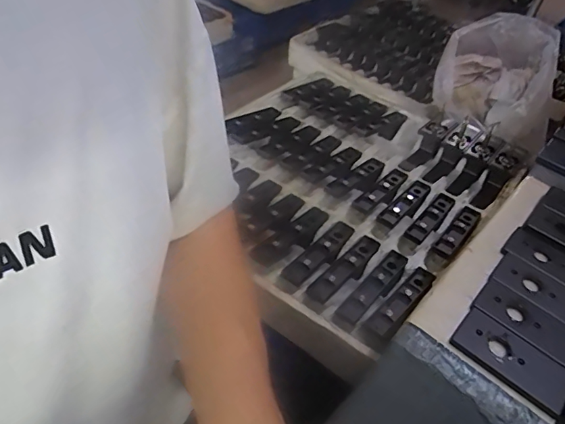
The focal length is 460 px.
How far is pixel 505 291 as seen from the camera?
0.451 metres

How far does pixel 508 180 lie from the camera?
0.798 metres

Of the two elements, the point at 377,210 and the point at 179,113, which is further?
the point at 377,210

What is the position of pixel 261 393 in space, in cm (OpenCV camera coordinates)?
(-1.2, 11.1, 28.3)

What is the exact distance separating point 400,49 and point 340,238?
1045 mm

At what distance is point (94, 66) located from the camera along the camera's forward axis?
0.241 m

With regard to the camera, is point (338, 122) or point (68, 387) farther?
point (338, 122)

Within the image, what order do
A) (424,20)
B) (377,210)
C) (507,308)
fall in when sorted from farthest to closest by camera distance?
(424,20) → (377,210) → (507,308)

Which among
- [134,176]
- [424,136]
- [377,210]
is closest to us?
[134,176]

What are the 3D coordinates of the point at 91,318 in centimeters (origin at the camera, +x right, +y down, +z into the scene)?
(-11.3, 6.4, 29.2)

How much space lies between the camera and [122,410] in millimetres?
352

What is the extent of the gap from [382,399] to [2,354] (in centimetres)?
27.8

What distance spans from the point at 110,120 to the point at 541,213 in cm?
47.8

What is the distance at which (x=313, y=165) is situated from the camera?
0.793 m

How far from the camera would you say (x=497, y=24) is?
1150 mm

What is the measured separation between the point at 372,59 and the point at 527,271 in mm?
1124

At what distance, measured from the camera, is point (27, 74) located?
0.712 feet

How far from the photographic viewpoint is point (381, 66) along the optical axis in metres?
1.434

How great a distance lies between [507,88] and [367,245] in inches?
28.34

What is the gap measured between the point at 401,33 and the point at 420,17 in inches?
3.37

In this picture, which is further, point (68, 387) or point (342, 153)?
point (342, 153)

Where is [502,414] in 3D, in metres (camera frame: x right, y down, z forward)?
(0.185, 0.170, 0.368)

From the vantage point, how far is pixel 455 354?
15.83 inches
